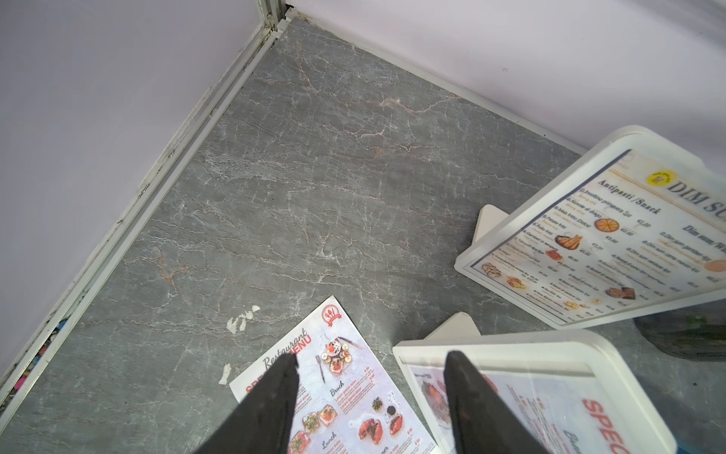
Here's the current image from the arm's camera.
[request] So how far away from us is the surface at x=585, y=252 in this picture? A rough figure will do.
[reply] Approximately 24 centimeters
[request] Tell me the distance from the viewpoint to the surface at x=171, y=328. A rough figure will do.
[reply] Approximately 28 centimeters
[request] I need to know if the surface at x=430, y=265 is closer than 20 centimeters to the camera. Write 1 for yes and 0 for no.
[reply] 0
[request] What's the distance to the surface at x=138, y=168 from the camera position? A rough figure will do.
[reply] Approximately 34 centimeters
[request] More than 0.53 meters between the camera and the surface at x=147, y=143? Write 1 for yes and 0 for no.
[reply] 0
